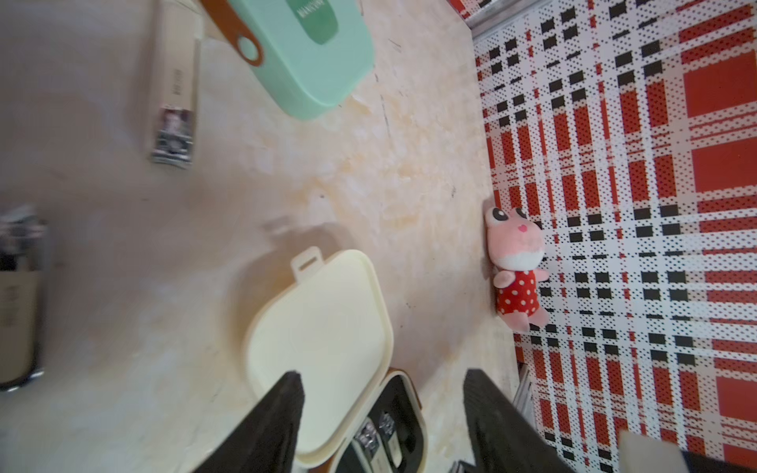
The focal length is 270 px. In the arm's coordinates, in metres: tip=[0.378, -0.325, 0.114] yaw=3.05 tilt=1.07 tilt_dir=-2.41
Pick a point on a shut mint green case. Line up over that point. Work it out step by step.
Shut mint green case: at (302, 53)
Spot straight below the gripper: (254, 353)
Error right in the image: about -0.004 m
Error up in the image: about 0.171 m
Image right, in the arm's axes = (cos(yaw), sin(yaw)) = (cos(3.05), sin(3.05)) = (-0.996, 0.091)
Image up, in the arm's axes = (-sin(yaw), cos(yaw)) = (-0.091, -0.996)
Move = error right * image right + error up * image up = -0.004 * (-0.996, 0.091) + 0.171 * (-0.091, -0.996) = (-0.012, -0.171) m
Target = tip + move = (0.378, -0.325) + (-0.012, -0.171) = (0.366, -0.496) m
Length of the move = sqrt((-0.012)^2 + (-0.171)^2) = 0.171 m
Lined up already (within 0.02 m)? 0.171 >= 0.02, so no
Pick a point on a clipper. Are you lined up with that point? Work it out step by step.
Clipper: at (174, 81)
Spot straight below the gripper: (254, 353)
Error right in the image: about -0.059 m
Error up in the image: about 0.128 m
Image right, in the arm's axes = (cos(yaw), sin(yaw)) = (cos(3.05), sin(3.05)) = (-0.996, 0.091)
Image up, in the arm's axes = (-sin(yaw), cos(yaw)) = (-0.091, -0.996)
Move = error right * image right + error up * image up = -0.059 * (-0.996, 0.091) + 0.128 * (-0.091, -0.996) = (0.047, -0.133) m
Target = tip + move = (0.378, -0.325) + (0.047, -0.133) = (0.425, -0.458) m
Length of the move = sqrt(0.047^2 + (-0.133)^2) = 0.141 m
Lined up (within 0.02 m)? 0.141 >= 0.02, so no
